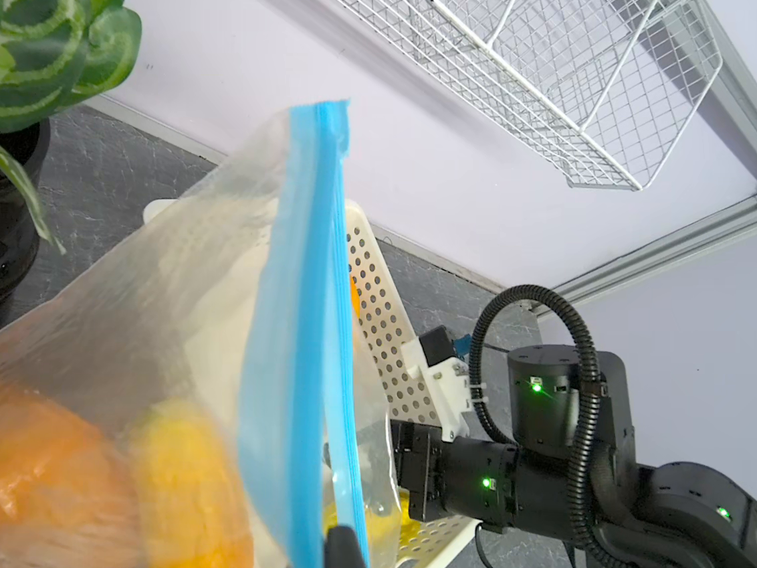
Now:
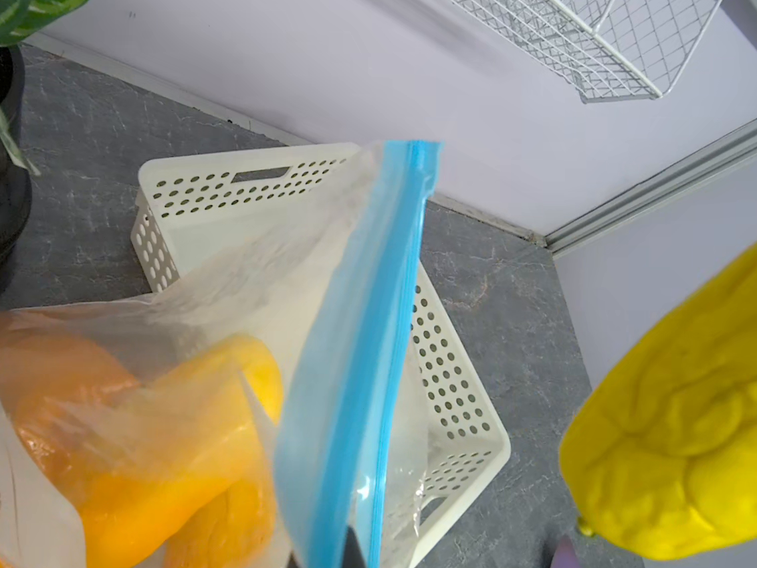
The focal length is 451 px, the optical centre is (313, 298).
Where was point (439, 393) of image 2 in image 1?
hidden
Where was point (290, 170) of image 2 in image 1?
hidden
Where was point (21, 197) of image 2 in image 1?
[28, 243]
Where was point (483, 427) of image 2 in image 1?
hidden
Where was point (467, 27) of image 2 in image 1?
[463, 105]
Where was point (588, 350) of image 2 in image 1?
hidden
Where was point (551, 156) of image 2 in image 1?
[538, 226]
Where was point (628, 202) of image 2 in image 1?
[609, 274]
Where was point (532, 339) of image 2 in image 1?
hidden
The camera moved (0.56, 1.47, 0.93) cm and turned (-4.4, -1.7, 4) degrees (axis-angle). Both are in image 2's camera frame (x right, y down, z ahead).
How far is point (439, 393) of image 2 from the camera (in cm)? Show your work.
Match in image 1: hidden, so can't triangulate
Depth ~ 49.2 cm
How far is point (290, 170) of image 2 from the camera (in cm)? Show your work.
Match in image 1: hidden, so can't triangulate
Depth ~ 45.3 cm
